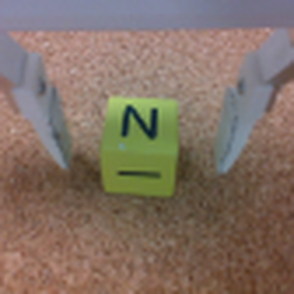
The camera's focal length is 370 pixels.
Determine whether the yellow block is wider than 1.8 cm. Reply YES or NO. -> YES.
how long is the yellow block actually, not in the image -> Approximately 4.6 cm.
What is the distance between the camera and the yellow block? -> Approximately 15.8 cm.
